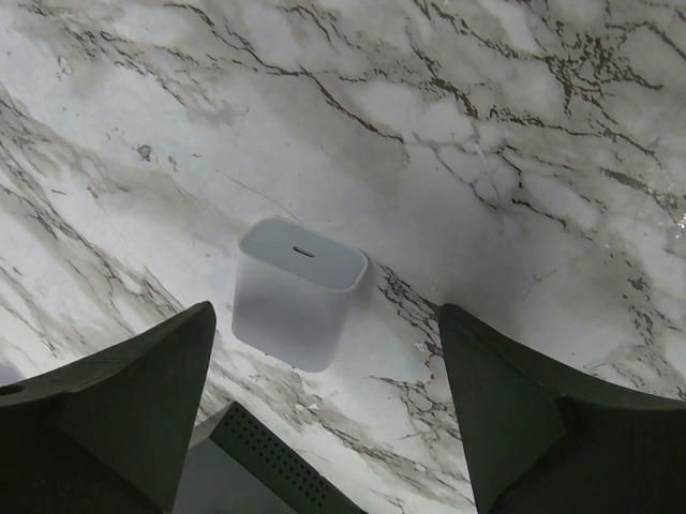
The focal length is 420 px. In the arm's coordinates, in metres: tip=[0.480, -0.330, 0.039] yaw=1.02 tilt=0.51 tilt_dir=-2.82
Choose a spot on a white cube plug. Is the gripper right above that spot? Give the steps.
White cube plug: at (295, 295)
Going straight down, the gripper lands at: (327, 315)
Gap right in the image ~ -0.007 m
Gap up in the image ~ 0.012 m
Image right, in the arm's axes = (cos(yaw), sin(yaw)) = (cos(1.02), sin(1.02)) = (0.523, 0.852)
Image up, in the arm's axes = (-sin(yaw), cos(yaw)) = (-0.852, 0.523)
Move = gap right * image right + gap up * image up = -0.007 * (0.523, 0.852) + 0.012 * (-0.852, 0.523) = (-0.014, 0.000) m
Goal = tip + move = (0.480, -0.330) + (-0.014, 0.000) = (0.466, -0.330) m
Distance to move = sqrt((-0.014)**2 + 0.000**2) = 0.014 m
Lined up (within 0.02 m)? 0.014 < 0.02, so yes
